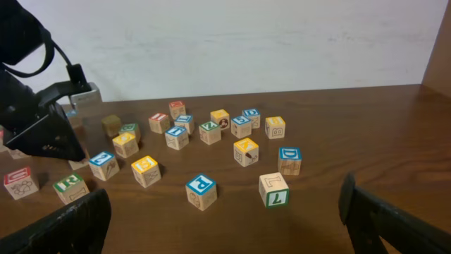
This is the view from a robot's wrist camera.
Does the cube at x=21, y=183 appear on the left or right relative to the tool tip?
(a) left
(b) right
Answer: a
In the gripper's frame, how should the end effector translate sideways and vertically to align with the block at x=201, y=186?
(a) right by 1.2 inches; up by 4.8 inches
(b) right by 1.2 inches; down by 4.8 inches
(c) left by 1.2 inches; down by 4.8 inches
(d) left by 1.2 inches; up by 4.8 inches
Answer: c
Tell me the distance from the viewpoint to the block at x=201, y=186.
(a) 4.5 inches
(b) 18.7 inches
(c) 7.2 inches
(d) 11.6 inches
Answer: d
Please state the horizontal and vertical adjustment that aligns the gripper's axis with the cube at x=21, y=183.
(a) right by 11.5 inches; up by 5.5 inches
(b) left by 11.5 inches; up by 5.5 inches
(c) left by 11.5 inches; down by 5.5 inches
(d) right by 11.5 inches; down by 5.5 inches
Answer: c
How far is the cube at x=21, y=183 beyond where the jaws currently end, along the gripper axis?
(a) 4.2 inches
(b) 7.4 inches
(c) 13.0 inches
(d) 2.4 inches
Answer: b
